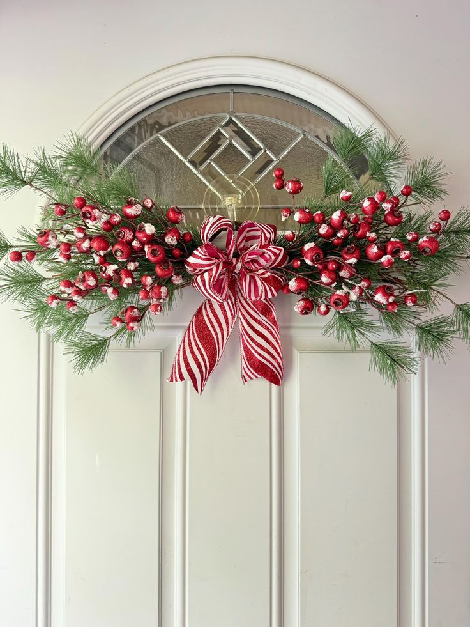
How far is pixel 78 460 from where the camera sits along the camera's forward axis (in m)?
0.89

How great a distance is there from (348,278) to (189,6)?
0.71 meters

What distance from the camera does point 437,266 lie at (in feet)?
2.70

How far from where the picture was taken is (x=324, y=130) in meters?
0.92

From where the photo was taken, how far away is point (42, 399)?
2.94 feet

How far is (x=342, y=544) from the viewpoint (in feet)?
2.85

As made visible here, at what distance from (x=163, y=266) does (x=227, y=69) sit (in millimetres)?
486

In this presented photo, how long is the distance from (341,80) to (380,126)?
0.14 meters

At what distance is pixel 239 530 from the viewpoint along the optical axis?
874 millimetres

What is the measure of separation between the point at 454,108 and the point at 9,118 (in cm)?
99

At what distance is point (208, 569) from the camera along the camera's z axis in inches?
34.4

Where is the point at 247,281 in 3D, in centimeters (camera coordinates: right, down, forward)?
(2, -6, 79)

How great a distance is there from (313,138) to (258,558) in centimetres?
94

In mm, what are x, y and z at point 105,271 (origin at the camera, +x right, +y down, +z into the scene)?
(-244, -78, 755)

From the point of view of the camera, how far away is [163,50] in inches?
35.4

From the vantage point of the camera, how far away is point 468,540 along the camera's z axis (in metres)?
0.87

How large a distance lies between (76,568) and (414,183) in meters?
1.10

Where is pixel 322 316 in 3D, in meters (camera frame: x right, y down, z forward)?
(0.19, 0.01, 0.87)
